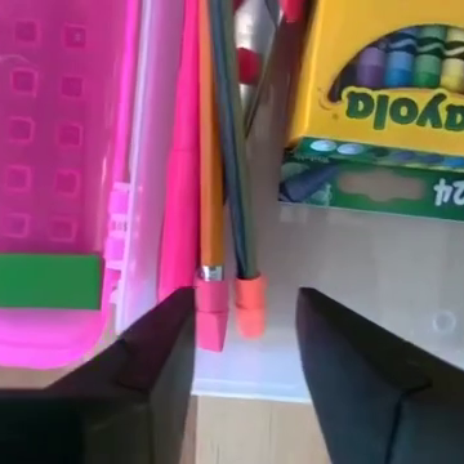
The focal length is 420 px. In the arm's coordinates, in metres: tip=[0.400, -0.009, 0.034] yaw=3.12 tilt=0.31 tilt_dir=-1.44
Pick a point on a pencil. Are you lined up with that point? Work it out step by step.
Pencil: at (210, 284)
Going straight down, the gripper lands at: (252, 297)
Error right in the image ≈ -0.013 m
Error up in the image ≈ 0.003 m
Image right, in the arm's axes = (cos(yaw), sin(yaw)) = (cos(3.12), sin(3.12)) = (-1.000, 0.022)
Image up, in the arm's axes = (-sin(yaw), cos(yaw)) = (-0.022, -1.000)
Move = error right × image right + error up × image up = -0.013 × (-1.000, 0.022) + 0.003 × (-0.022, -1.000) = (0.013, -0.003) m
Goal = tip + move = (0.400, -0.009) + (0.013, -0.003) = (0.413, -0.012) m
Length of the move = √(0.013² + (-0.003)²) = 0.013 m
Lined up (within 0.02 m)? 0.013 < 0.02, so yes
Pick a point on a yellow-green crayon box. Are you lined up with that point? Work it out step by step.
Yellow-green crayon box: at (428, 79)
Going straight down, the gripper lands at: (252, 297)
Error right in the image ≈ 0.049 m
Error up in the image ≈ 0.062 m
Image right, in the arm's axes = (cos(yaw), sin(yaw)) = (cos(3.12), sin(3.12)) = (-1.000, 0.022)
Image up, in the arm's axes = (-sin(yaw), cos(yaw)) = (-0.022, -1.000)
Move = error right × image right + error up × image up = 0.049 × (-1.000, 0.022) + 0.062 × (-0.022, -1.000) = (-0.050, -0.061) m
Goal = tip + move = (0.400, -0.009) + (-0.050, -0.061) = (0.350, -0.070) m
Length of the move = √((-0.050)² + (-0.061)²) = 0.079 m
Lined up (within 0.02 m)? 0.079 ≥ 0.02, so no
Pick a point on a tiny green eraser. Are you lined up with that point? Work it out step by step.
Tiny green eraser: at (16, 279)
Going straight down, the gripper lands at: (252, 297)
Error right in the image ≈ -0.082 m
Error up in the image ≈ 0.002 m
Image right, in the arm's axes = (cos(yaw), sin(yaw)) = (cos(3.12), sin(3.12)) = (-1.000, 0.022)
Image up, in the arm's axes = (-sin(yaw), cos(yaw)) = (-0.022, -1.000)
Move = error right × image right + error up × image up = -0.082 × (-1.000, 0.022) + 0.002 × (-0.022, -1.000) = (0.082, -0.004) m
Goal = tip + move = (0.400, -0.009) + (0.082, -0.004) = (0.482, -0.013) m
Length of the move = √(0.082² + (-0.004)²) = 0.082 m
Lined up (within 0.02 m)? 0.082 ≥ 0.02, so no
